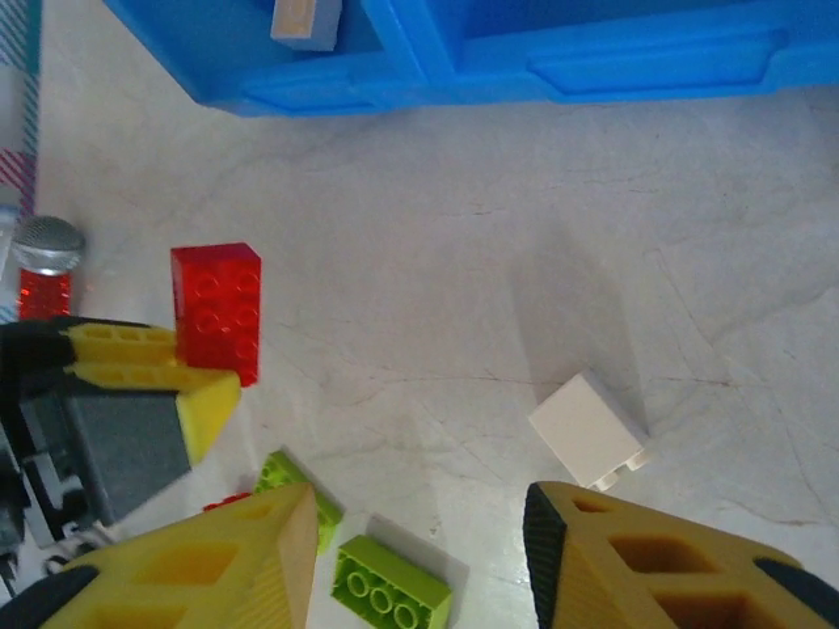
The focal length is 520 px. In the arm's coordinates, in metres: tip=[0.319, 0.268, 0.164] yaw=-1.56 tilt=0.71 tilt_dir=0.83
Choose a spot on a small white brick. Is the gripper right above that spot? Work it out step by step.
Small white brick: pixel (584, 425)
Spot straight below the gripper: (600, 402)
Gap right in the image ≈ -0.006 m
Gap up in the image ≈ -0.010 m
Image right, in the arm's axes = (cos(yaw), sin(yaw)) = (cos(-1.56), sin(-1.56)) = (0.011, -1.000)
Image up, in the arm's axes = (-sin(yaw), cos(yaw)) = (1.000, 0.011)
Move = gap right × image right + gap up × image up = -0.006 × (0.011, -1.000) + (-0.010) × (1.000, 0.011) = (-0.010, 0.006) m
New position = tip + move = (0.319, 0.268) + (-0.010, 0.006) = (0.309, 0.274) m
Length of the move = √((-0.010)² + 0.006²) = 0.012 m
Lined up (within 0.02 m)? 0.012 < 0.02, so yes
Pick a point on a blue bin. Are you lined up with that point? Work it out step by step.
Blue bin: pixel (407, 53)
Spot straight below the gripper: (600, 402)
Gap right in the image ≈ -0.053 m
Gap up in the image ≈ 0.133 m
Image right, in the arm's axes = (cos(yaw), sin(yaw)) = (cos(-1.56), sin(-1.56)) = (0.011, -1.000)
Image up, in the arm's axes = (-sin(yaw), cos(yaw)) = (1.000, 0.011)
Move = gap right × image right + gap up × image up = -0.053 × (0.011, -1.000) + 0.133 × (1.000, 0.011) = (0.132, 0.054) m
New position = tip + move = (0.319, 0.268) + (0.132, 0.054) = (0.451, 0.322) m
Length of the move = √(0.132² + 0.054²) = 0.143 m
Lined up (within 0.02 m)? 0.143 ≥ 0.02, so no
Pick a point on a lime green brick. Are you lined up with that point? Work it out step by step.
Lime green brick: pixel (395, 595)
Spot straight below the gripper: (600, 402)
Gap right in the image ≈ -0.104 m
Gap up in the image ≈ -0.109 m
Image right, in the arm's axes = (cos(yaw), sin(yaw)) = (cos(-1.56), sin(-1.56)) = (0.011, -1.000)
Image up, in the arm's axes = (-sin(yaw), cos(yaw)) = (1.000, 0.011)
Move = gap right × image right + gap up × image up = -0.104 × (0.011, -1.000) + (-0.109) × (1.000, 0.011) = (-0.110, 0.103) m
New position = tip + move = (0.319, 0.268) + (-0.110, 0.103) = (0.209, 0.371) m
Length of the move = √((-0.110)² + 0.103²) = 0.151 m
Lined up (within 0.02 m)? 0.151 ≥ 0.02, so no
